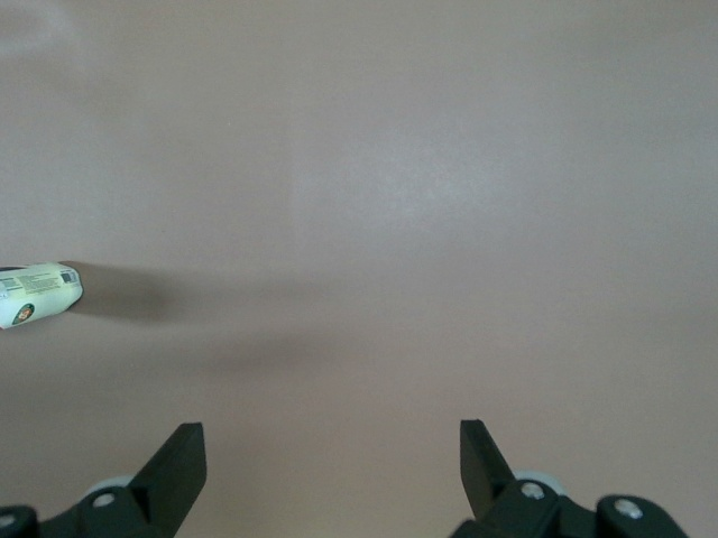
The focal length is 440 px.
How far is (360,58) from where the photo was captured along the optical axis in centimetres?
60.0

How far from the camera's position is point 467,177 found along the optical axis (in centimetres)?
62.4

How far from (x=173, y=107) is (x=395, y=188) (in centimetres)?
33.0

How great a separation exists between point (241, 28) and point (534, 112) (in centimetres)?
42.6

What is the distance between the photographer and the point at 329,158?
2.017 feet

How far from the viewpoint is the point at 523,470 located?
67.8 cm

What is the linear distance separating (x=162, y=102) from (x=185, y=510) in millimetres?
602

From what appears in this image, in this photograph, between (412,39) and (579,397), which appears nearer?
(412,39)

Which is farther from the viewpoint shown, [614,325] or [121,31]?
[614,325]

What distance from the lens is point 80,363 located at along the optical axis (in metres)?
0.636

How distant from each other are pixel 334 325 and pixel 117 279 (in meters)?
0.322

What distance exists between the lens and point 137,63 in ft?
1.940

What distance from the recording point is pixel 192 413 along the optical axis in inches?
25.58

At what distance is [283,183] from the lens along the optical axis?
61.6 cm

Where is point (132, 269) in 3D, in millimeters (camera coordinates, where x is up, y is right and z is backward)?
(2, -330, -623)

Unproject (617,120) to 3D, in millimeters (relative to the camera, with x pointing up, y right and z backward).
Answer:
(217, 370, -621)
